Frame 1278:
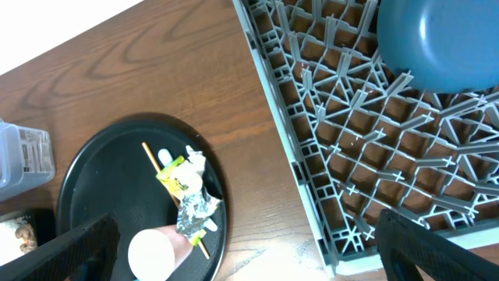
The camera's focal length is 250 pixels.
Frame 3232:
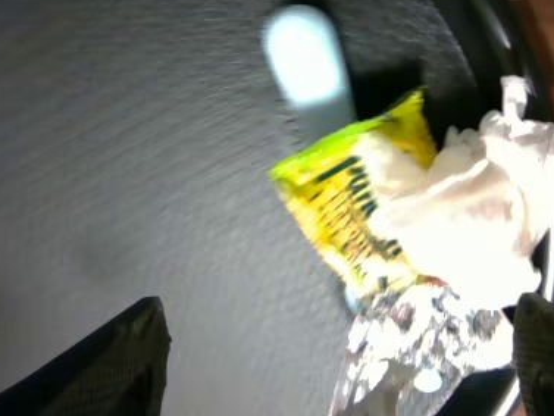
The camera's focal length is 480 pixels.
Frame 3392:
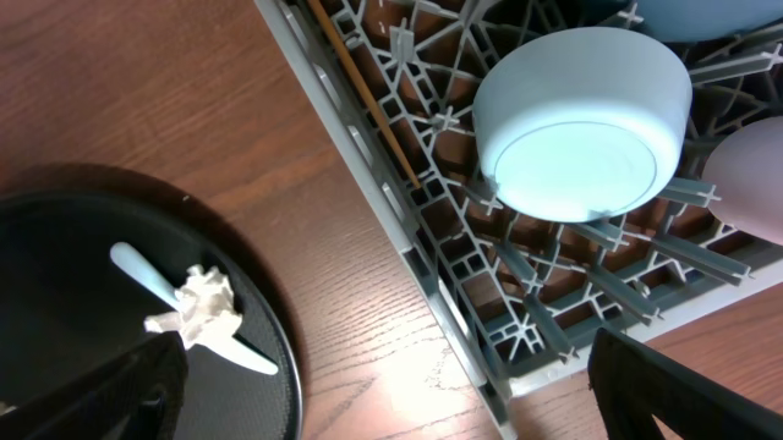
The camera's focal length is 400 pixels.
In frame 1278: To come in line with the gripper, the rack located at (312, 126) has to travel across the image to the left.
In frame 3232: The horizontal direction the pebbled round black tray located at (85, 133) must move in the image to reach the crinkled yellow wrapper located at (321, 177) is right.
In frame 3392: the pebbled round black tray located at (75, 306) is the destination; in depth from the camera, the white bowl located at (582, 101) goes farther
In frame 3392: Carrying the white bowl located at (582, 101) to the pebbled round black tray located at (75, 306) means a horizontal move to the left in the frame.
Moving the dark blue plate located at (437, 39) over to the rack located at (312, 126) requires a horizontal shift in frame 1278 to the left.
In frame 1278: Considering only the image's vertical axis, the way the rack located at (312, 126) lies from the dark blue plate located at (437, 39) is down.
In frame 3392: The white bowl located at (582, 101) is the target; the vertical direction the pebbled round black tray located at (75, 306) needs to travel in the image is up.
